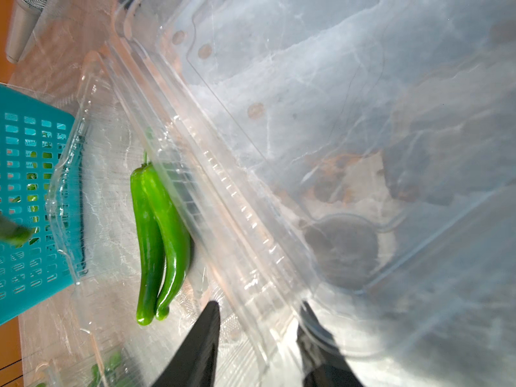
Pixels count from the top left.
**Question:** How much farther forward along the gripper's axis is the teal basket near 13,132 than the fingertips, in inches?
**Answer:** around 5.9 in

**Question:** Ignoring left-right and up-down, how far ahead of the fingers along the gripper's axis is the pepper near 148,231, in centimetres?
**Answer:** around 6.6 cm

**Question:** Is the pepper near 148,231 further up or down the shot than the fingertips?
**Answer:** up

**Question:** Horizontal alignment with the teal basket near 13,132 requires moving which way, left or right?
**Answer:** left

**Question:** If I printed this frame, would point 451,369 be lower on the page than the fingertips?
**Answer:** yes

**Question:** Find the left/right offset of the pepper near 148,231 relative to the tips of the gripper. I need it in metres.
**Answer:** 0.080 m left

